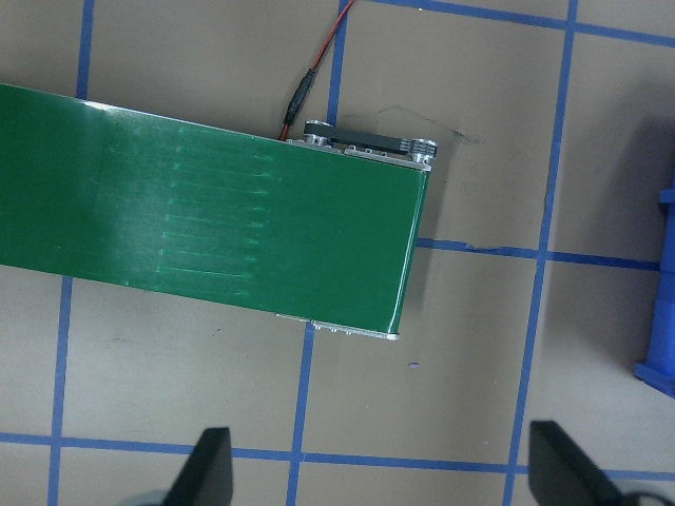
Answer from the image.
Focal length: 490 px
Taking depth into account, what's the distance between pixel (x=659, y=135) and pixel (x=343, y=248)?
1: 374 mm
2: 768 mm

1: 374 mm

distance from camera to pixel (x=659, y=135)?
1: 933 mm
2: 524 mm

2: 524 mm

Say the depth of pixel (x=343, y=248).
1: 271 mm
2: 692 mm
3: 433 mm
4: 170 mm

3: 433 mm

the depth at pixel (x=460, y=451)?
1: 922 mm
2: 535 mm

2: 535 mm

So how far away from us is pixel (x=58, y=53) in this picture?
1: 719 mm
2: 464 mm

2: 464 mm

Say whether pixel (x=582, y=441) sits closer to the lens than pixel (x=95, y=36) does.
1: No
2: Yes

1: No

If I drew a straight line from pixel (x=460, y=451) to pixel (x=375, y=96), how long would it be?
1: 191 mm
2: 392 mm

2: 392 mm

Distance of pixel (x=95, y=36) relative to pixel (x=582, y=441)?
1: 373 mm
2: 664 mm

2: 664 mm

